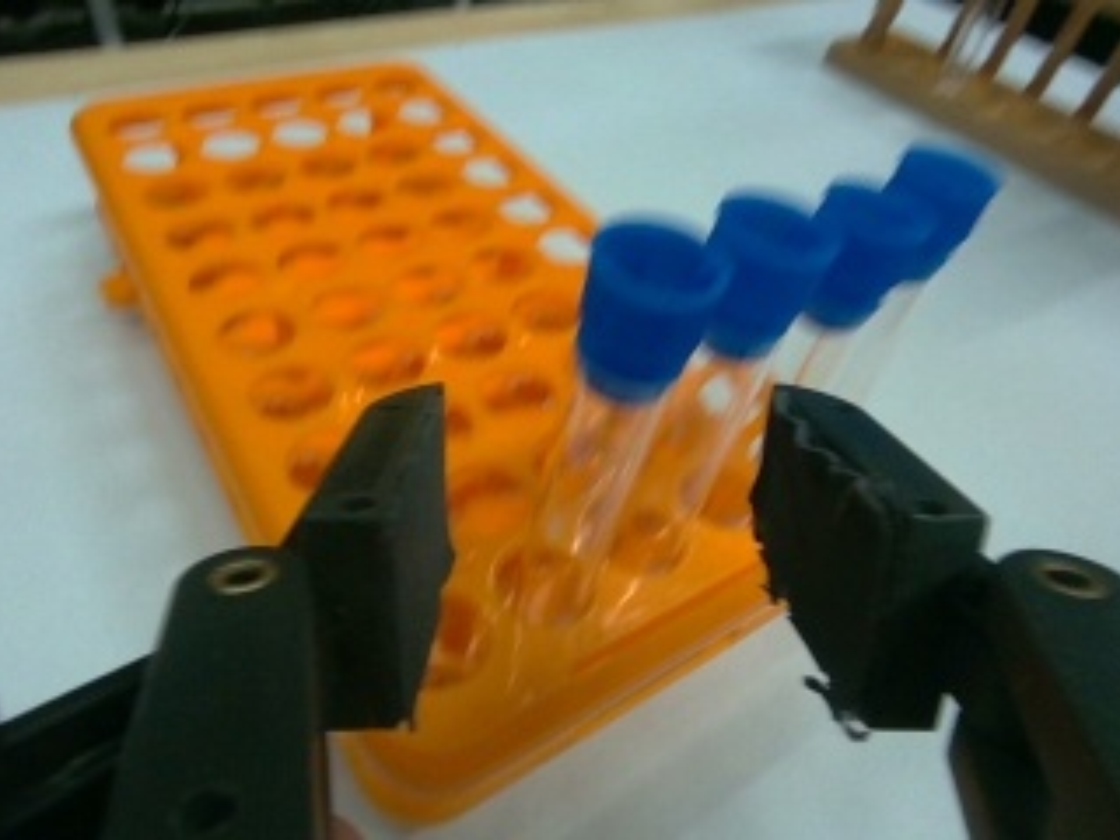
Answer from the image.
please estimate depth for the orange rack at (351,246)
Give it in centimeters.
20.8
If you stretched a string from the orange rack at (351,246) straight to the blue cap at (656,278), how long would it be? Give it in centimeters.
13.6
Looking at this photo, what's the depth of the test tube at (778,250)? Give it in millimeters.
96
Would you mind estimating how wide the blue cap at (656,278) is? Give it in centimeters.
1.4
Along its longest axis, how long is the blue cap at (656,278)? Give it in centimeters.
2.1
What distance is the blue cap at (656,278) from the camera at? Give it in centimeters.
9.2
